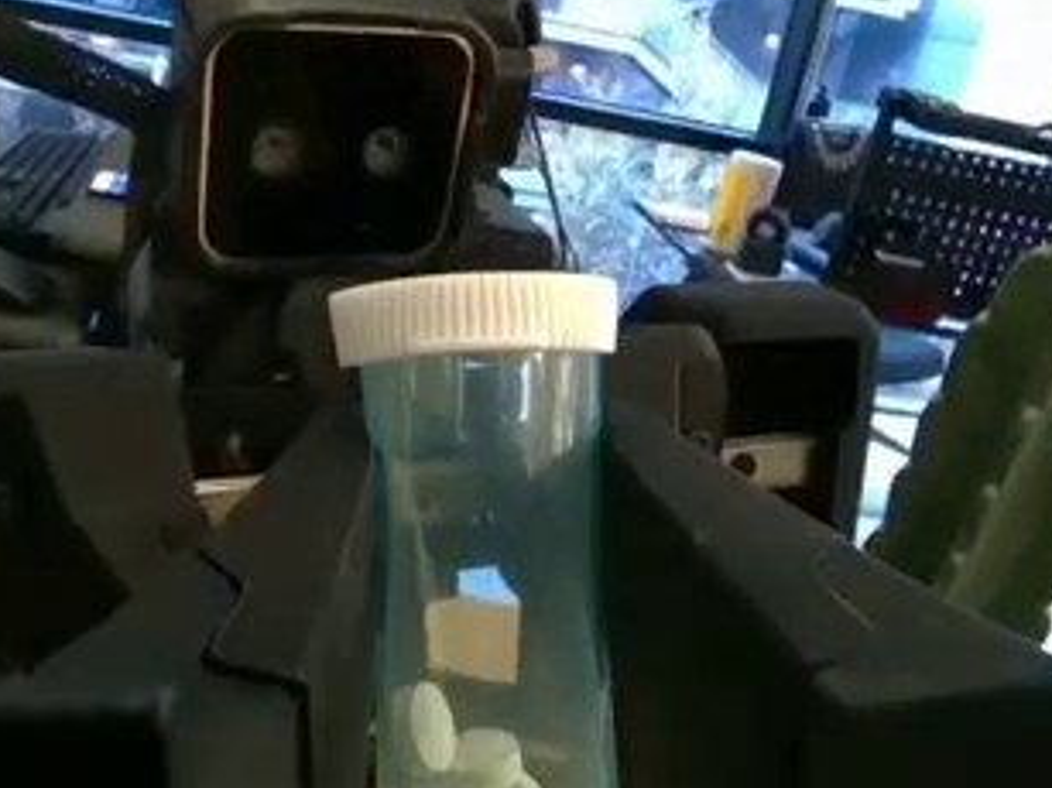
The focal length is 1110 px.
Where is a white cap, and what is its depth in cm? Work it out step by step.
Location: (457, 313)
Edge pixels: (334, 324), (615, 308)
Size in pixels = sqrt((615 - 334)^2 + (324 - 308)^2) = 281 px
Actual size: about 2.7 cm
Distance = focal length * actual size / size in pixels = 1110 * 2.7 / 281 = 10.7 cm
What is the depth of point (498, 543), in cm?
10.3
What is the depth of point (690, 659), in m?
0.076
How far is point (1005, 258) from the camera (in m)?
2.131
